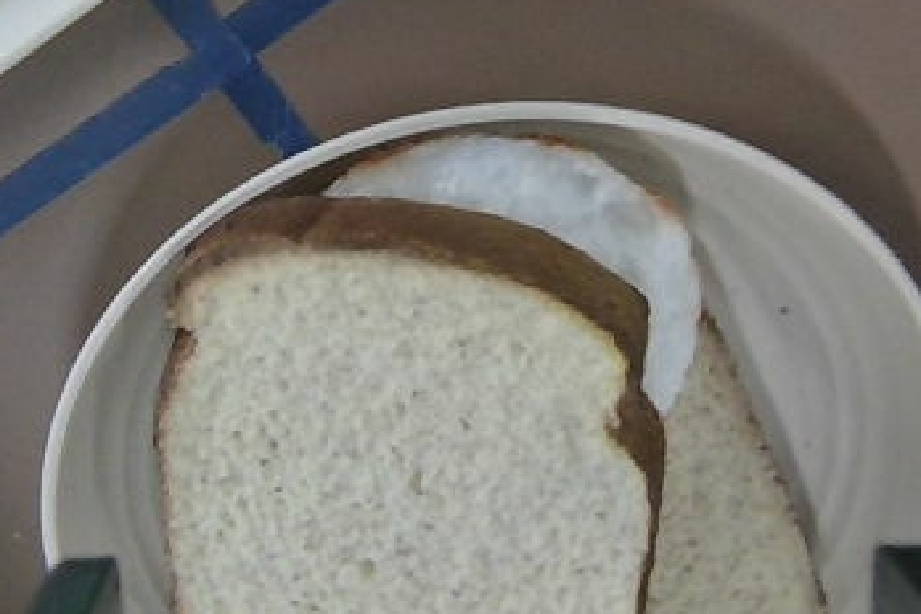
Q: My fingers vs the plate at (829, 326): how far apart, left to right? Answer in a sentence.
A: The left/right gap between the gripper fingers and the plate at (829, 326) measures 8.3 cm right.
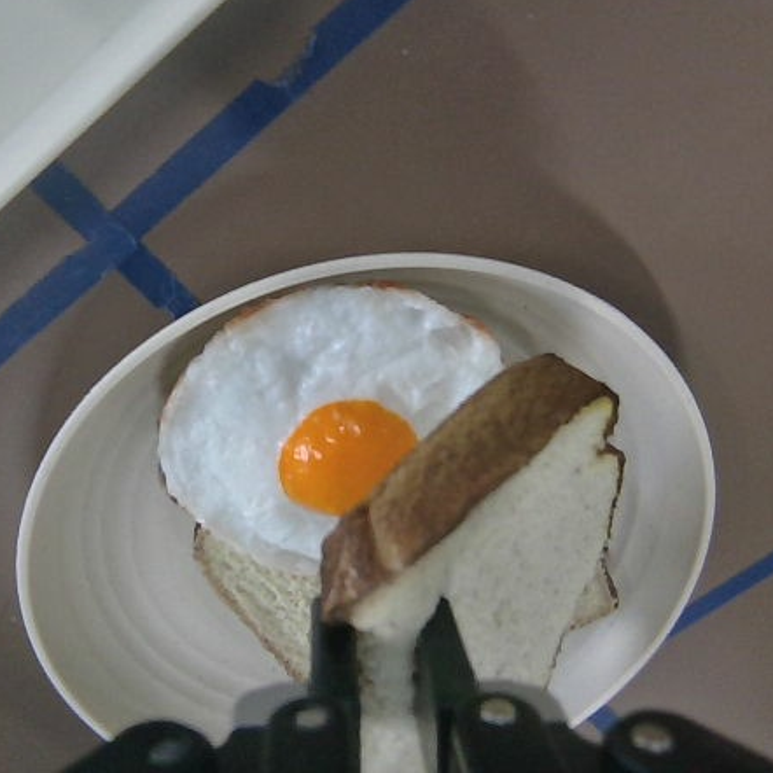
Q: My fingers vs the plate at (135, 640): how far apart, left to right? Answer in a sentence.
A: The left/right gap between the gripper fingers and the plate at (135, 640) measures 7.1 cm left.
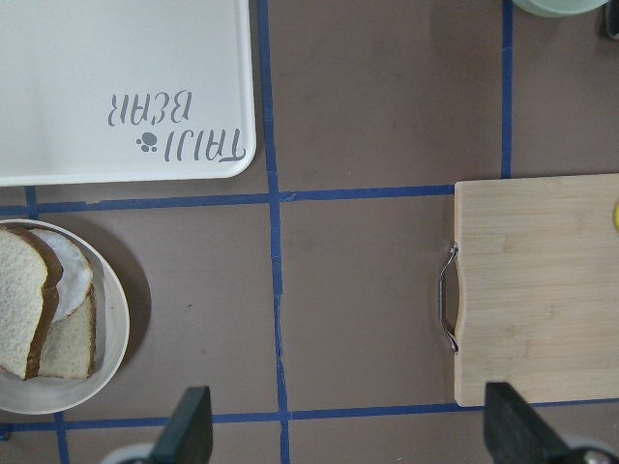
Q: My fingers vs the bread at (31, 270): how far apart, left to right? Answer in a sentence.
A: The left/right gap between the gripper fingers and the bread at (31, 270) measures 27.6 cm left.
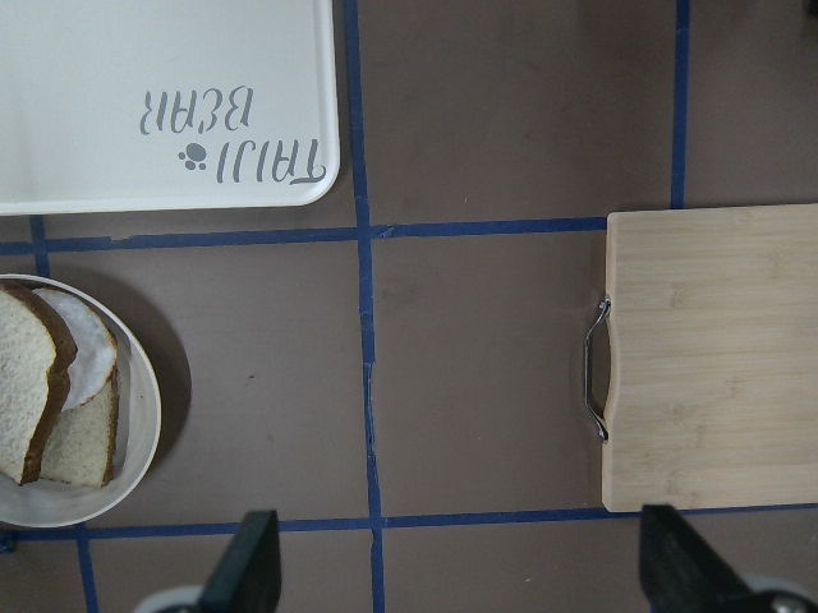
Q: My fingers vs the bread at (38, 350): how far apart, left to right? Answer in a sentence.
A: The left/right gap between the gripper fingers and the bread at (38, 350) measures 27.3 cm left.
